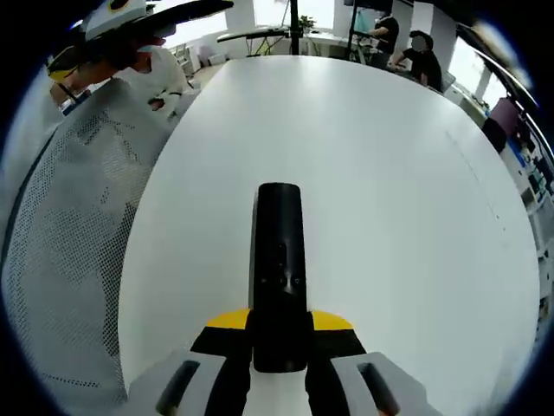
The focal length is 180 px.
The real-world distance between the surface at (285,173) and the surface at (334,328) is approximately 151 mm.
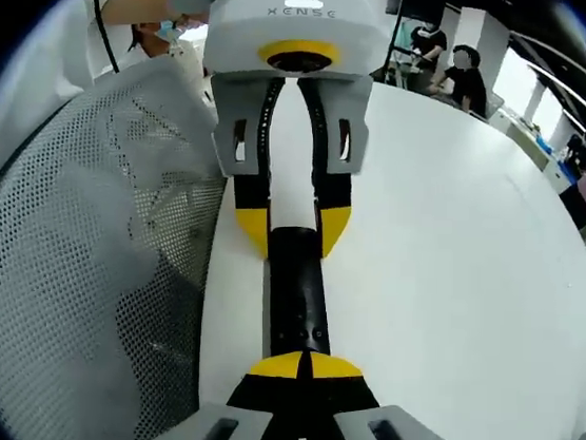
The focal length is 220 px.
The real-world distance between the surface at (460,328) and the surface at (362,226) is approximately 136 mm.
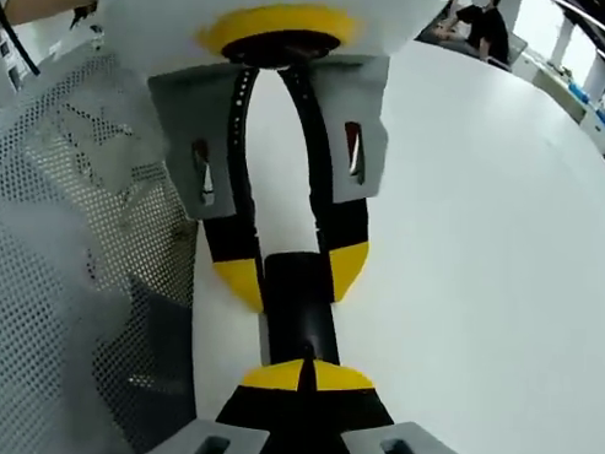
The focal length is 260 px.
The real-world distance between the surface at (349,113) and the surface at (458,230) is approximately 159 mm.
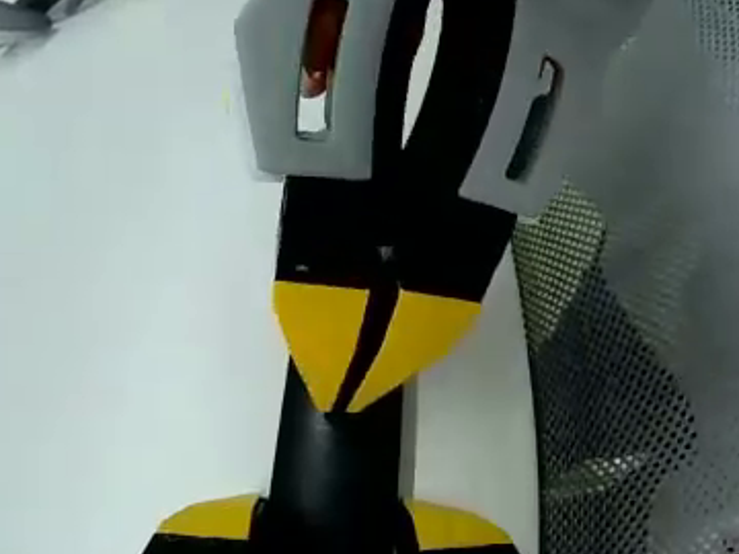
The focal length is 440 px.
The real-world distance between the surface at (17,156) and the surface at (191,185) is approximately 159 mm.
